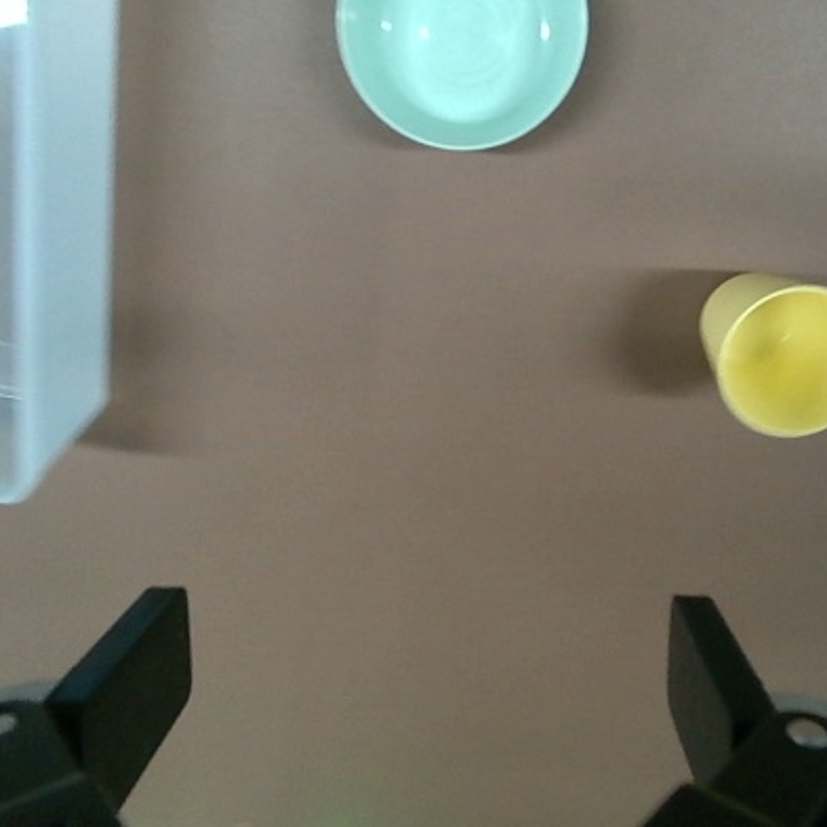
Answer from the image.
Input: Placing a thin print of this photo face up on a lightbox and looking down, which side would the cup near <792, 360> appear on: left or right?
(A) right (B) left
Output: A
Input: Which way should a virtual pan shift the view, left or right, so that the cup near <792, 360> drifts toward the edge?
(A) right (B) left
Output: B
